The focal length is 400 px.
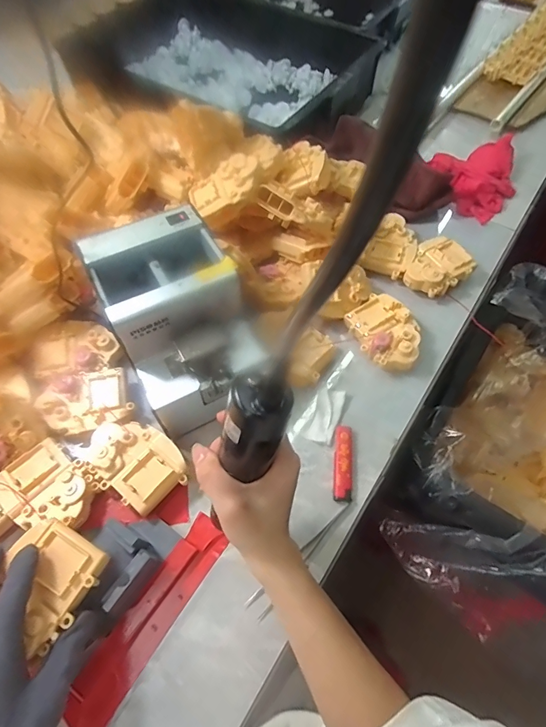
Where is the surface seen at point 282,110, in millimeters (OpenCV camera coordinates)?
(17, -449, 712)

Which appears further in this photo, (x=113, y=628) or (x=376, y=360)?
(x=376, y=360)

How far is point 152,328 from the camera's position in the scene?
0.367m

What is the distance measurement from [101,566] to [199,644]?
113mm

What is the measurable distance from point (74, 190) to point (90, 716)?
0.547 m

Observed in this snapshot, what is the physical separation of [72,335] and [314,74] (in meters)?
0.689

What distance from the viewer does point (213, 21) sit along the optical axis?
2.867 ft

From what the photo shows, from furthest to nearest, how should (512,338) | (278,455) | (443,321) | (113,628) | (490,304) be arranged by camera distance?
(512,338), (490,304), (443,321), (113,628), (278,455)

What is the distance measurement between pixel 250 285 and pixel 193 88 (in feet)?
1.861

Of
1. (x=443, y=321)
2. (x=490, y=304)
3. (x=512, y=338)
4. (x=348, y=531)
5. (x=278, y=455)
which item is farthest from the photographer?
(x=512, y=338)

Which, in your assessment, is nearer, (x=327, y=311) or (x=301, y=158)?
(x=327, y=311)

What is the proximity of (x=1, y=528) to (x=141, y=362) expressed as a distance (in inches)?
7.81

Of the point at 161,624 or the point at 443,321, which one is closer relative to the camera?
the point at 161,624

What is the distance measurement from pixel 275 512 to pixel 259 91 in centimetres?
82.5

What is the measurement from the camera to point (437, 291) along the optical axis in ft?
1.710

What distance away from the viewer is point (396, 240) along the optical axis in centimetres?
55.5

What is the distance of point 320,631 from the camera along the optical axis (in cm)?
28.8

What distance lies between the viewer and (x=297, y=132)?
1.956ft

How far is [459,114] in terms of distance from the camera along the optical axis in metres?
0.766

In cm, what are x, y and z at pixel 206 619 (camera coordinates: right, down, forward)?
(-5.9, 22.9, 35.8)

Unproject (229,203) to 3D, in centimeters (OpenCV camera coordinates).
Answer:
(-5.2, -18.8, 47.2)

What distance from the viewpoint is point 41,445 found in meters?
0.413

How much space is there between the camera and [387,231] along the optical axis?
1.836 feet
